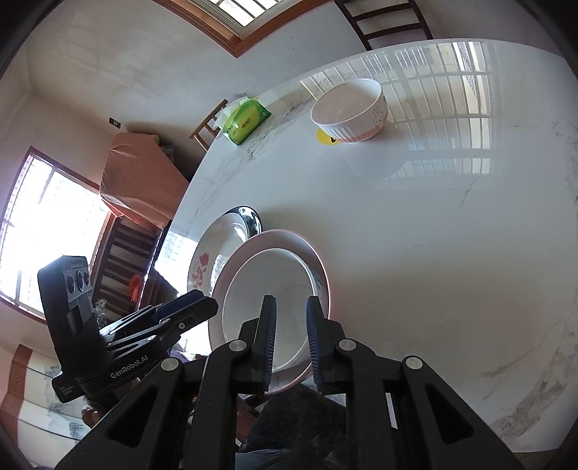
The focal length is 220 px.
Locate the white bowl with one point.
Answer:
[268,274]

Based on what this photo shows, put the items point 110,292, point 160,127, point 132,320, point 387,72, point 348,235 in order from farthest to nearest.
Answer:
point 110,292, point 160,127, point 387,72, point 348,235, point 132,320

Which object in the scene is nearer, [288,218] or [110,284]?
[288,218]

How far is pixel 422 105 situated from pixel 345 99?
12.0 centimetres

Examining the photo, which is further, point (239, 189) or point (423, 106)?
point (239, 189)

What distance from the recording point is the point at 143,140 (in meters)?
1.78

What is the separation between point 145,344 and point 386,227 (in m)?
0.24

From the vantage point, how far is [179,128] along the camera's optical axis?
5.719ft

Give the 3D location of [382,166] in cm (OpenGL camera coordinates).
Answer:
(11.8, 9.9, -24.9)

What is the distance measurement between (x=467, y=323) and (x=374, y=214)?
0.15 meters

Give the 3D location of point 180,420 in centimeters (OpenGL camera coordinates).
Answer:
(-3.6, -5.8, -5.0)

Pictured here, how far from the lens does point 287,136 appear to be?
0.42 meters

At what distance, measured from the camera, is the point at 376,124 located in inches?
9.23

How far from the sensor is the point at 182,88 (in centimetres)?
123.2

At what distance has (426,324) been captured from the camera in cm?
15.9

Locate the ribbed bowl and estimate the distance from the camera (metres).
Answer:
(348,110), 0.294 metres

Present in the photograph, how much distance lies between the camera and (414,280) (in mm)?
181

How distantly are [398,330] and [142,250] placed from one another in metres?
2.99

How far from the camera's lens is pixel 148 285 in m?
2.09
